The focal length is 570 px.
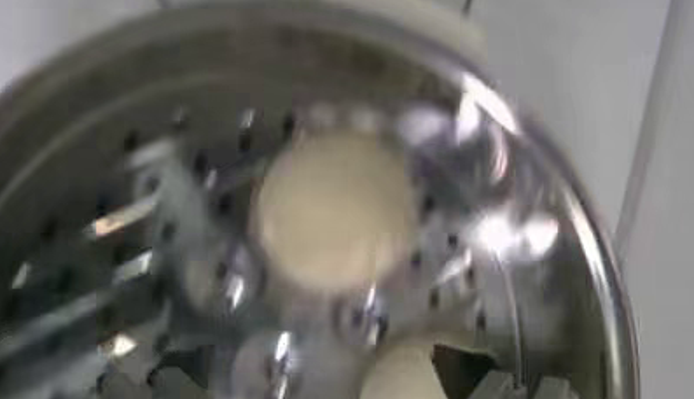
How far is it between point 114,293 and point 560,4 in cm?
47.1

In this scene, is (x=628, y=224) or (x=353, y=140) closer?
(x=353, y=140)

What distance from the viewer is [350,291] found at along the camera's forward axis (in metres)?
0.284

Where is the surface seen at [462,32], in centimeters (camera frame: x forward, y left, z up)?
(26.9, -5.2, 7.6)

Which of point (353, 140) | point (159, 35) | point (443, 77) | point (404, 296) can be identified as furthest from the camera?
point (404, 296)

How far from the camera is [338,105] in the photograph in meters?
0.284

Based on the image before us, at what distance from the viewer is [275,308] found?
27.3 centimetres

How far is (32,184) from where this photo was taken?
234 millimetres

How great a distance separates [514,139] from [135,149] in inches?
6.69

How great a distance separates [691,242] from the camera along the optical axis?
47.8 cm

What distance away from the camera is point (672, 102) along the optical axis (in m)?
0.556

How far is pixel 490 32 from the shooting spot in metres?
0.512

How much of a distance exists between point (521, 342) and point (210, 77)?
0.197 metres

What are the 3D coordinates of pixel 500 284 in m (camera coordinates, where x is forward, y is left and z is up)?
(0.298, -0.078, -0.044)

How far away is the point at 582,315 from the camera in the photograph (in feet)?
0.865

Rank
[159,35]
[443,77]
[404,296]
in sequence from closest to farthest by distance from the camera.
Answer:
[159,35], [443,77], [404,296]

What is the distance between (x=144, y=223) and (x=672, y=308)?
0.415 meters

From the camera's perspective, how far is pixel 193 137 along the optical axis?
0.886ft

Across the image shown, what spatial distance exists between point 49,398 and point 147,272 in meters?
0.068

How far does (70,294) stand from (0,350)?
0.036 m

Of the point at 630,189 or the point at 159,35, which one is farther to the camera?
the point at 630,189

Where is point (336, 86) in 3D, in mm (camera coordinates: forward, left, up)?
(276, 6, 54)

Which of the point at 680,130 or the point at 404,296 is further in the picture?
the point at 680,130
